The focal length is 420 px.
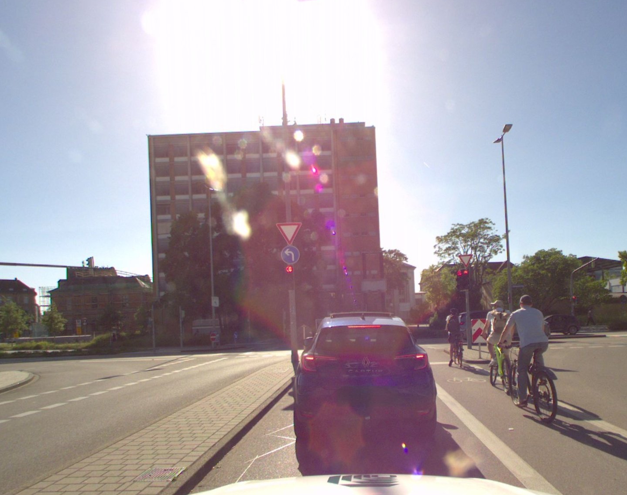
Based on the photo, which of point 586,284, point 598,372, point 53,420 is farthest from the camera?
point 586,284

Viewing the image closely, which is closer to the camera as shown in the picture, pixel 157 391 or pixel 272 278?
pixel 157 391

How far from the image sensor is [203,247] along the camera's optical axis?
2058 inches

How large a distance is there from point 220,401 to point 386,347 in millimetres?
3582

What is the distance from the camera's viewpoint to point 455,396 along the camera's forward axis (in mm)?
7323

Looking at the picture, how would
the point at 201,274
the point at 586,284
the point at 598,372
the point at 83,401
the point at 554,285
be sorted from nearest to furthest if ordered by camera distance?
the point at 83,401 < the point at 598,372 < the point at 554,285 < the point at 586,284 < the point at 201,274

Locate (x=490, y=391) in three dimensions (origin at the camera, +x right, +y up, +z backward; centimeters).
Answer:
(350, -279, -774)

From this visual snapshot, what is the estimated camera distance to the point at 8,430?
6.78 meters

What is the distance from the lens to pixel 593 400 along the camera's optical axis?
648cm

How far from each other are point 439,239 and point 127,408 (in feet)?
211

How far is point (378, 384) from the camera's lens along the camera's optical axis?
15.5 feet

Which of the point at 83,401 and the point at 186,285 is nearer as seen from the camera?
the point at 83,401

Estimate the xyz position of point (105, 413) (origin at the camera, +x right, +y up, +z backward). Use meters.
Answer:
(-3.62, -2.89, -7.47)

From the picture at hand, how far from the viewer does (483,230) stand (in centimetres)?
6962

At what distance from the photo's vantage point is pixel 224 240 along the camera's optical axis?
52.6 metres

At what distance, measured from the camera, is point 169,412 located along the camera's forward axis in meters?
6.60

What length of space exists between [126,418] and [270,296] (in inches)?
1780

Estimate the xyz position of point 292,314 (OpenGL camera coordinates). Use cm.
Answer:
(-242, -840, -5278)

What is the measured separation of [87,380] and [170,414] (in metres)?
9.08

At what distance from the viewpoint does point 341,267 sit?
8002 centimetres

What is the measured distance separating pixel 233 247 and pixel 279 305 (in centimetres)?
855

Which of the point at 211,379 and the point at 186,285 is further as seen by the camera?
the point at 186,285

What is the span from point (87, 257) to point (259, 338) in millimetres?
25671
